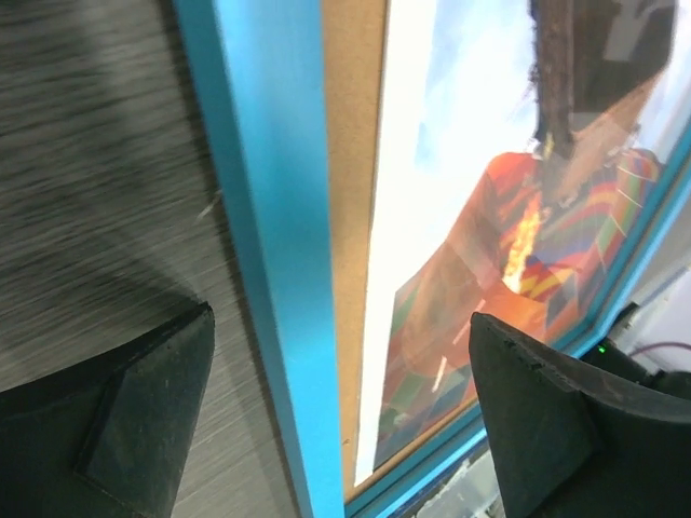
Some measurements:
Question: What's the depth to the spot at pixel x=292, y=201?
Answer: It's roughly 4.8 inches from the lens.

Question: Which one is closer to the lens, the spot at pixel x=327, y=390 or the spot at pixel x=69, y=448, in this image?
Answer: Looks like the spot at pixel x=69, y=448.

Question: Let me know whether the spot at pixel x=590, y=127 is farther from the camera than 6 inches.
Answer: Yes

Question: how far away is the spot at pixel x=660, y=108 from the camera in this shot
Answer: That's 11.0 inches.

Question: How far does the spot at pixel x=253, y=177 lie from the point of view of this shot?
Answer: I'd say 4.3 inches.

Question: How far away does the spot at pixel x=25, y=68 sit from the point where this was shot?
Answer: Around 3.4 inches.

